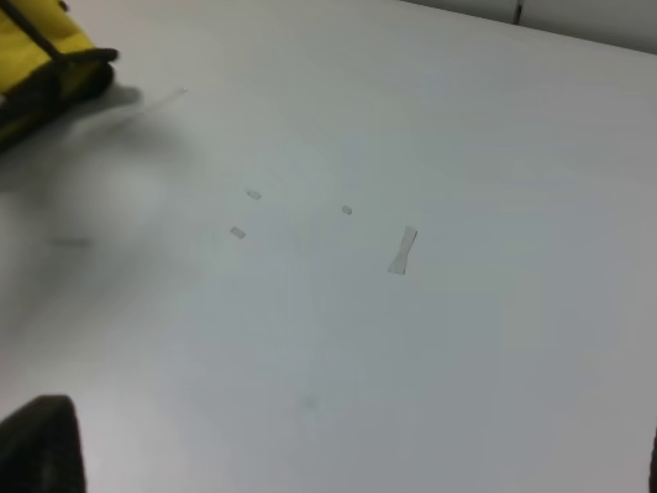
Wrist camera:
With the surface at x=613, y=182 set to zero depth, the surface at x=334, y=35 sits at 12.4 centimetres.
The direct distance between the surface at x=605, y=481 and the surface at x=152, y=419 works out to 23.7 centimetres.
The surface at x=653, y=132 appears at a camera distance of 55.5 centimetres.
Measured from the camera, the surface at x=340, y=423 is 39.8 centimetres away.
